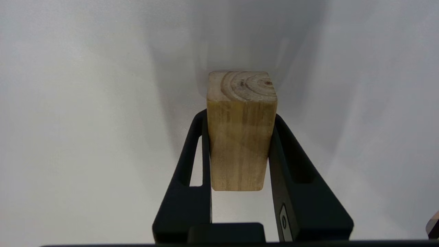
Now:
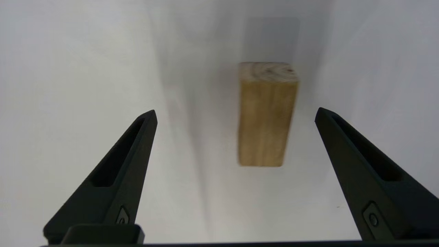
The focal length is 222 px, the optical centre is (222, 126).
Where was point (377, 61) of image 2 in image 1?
[368, 67]
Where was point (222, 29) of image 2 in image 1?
[184, 33]
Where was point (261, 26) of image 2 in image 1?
[231, 29]
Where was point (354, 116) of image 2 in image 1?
[342, 127]
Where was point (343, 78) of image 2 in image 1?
[330, 87]
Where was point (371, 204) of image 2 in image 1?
on the gripper
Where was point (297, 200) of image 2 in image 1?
hidden
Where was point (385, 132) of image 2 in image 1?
[375, 142]
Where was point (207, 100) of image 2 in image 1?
[175, 114]
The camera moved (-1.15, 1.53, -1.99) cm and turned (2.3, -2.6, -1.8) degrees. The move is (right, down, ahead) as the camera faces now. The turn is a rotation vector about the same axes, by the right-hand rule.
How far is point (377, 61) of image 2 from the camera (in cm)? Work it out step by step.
Match in image 1: (368, 67)
Lens distortion: small
Without the rotation = (368, 67) rotated by (-2.3, 2.6, 1.8) degrees = (383, 80)
Parallax in y = 80 - 61 = 19 px
Pixels from centre = 80 - 126 = -46 px
Depth = (focal length × move down - pixels from centre × move ahead) / parallax = (222 × 1.53 - (-46) × (-1.99)) / 19 = (339.66 - 91.54) / 19 = 248.12 / 19 = 13.1 cm
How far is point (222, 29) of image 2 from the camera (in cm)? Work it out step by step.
Match in image 1: (184, 33)
Lens distortion: small
Without the rotation = (184, 33) rotated by (-2.3, 2.6, 1.8) degrees = (198, 43)
Parallax in x = 198 - 222 = -24 px
Pixels from centre = 198 - 222 = -24 px
Depth = (focal length × move right - pixels from centre × move ahead) / parallax = (222 × (-1.15) - (-24) × (-1.99)) / (-24) = (-255.3 - 47.76) / (-24) = -303.06 / (-24) = 12.6 cm
